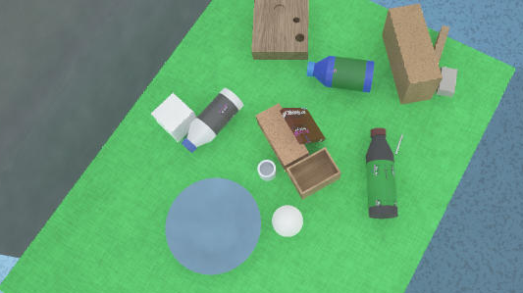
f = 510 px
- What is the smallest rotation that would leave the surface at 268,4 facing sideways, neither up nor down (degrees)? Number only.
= 89
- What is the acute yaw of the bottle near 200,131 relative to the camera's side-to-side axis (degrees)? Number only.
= 49
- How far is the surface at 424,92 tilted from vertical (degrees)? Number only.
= 0
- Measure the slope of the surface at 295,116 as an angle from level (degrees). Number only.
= 49
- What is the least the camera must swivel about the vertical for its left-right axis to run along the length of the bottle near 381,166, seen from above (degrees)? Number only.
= 89
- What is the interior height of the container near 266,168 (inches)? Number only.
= 1
